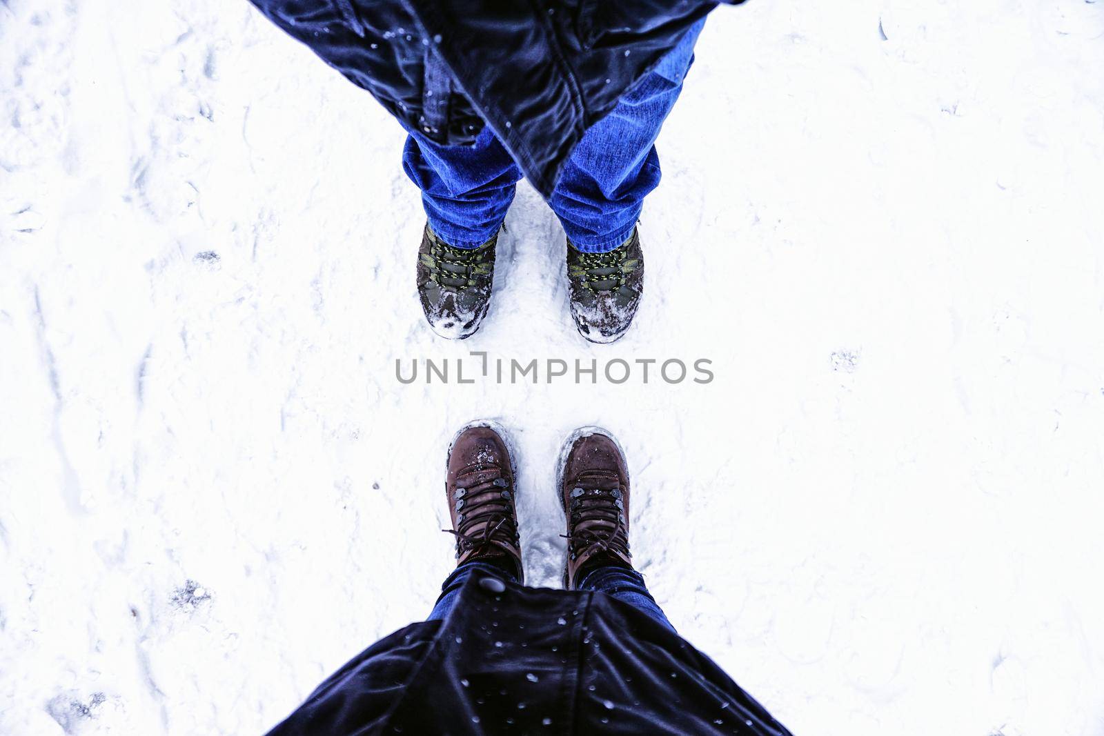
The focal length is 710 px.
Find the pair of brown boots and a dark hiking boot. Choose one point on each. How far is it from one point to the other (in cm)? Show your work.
Pair of brown boots: at (575, 489), depth ≈ 104.6 cm
Dark hiking boot: at (594, 502), depth ≈ 103.9 cm
Offset in the image plane ≈ 3.3 cm
Depth offset = 104.6 − 103.9 = 0.7 cm
Distance = √(offset in the image plane² + depth offset²) = √(3.3² + 0.7²) = 3.4 cm
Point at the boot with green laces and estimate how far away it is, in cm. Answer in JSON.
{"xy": [605, 289], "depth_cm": 105.7}
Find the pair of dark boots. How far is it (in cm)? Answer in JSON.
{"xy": [475, 281], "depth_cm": 106.2}
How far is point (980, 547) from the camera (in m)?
1.084
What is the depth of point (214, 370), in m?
1.100
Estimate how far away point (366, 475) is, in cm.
109.3
